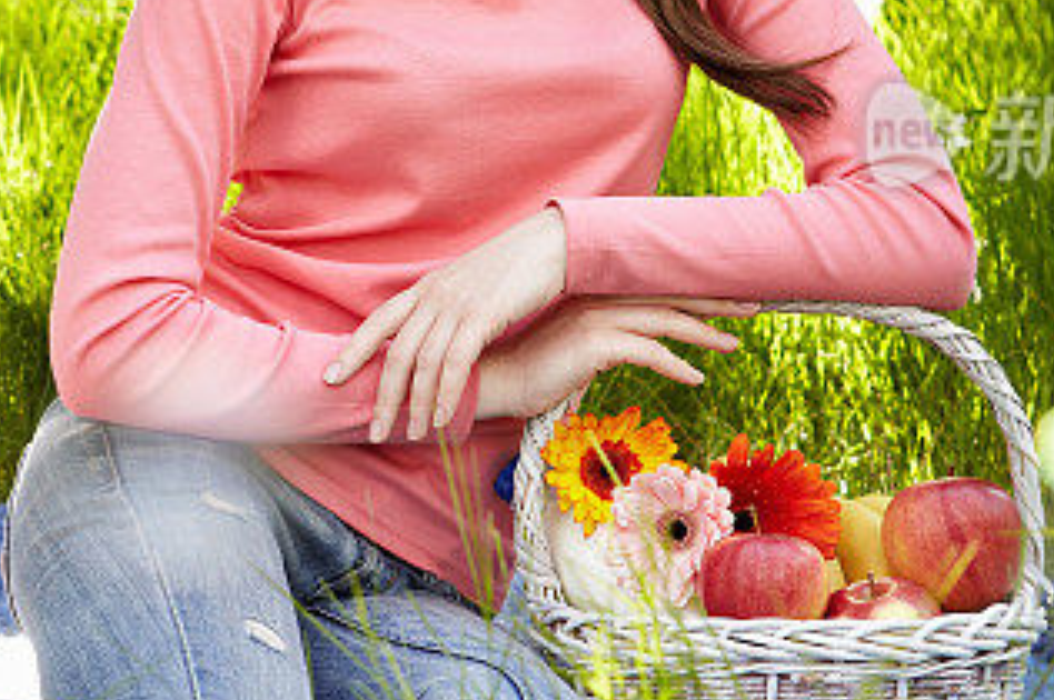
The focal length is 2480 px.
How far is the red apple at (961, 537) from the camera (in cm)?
202.0
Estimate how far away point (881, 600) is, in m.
1.974
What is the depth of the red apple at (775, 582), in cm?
196.1
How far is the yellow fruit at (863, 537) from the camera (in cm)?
214.6
